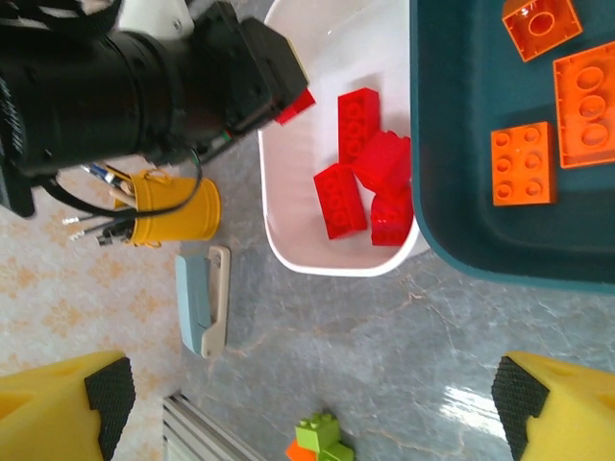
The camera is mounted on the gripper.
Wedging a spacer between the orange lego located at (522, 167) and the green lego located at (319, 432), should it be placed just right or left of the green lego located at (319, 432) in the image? right
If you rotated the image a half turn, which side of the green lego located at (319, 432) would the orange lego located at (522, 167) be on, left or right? left
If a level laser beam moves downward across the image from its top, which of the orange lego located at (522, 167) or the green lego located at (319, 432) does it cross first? the orange lego
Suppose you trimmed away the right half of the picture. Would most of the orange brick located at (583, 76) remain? no
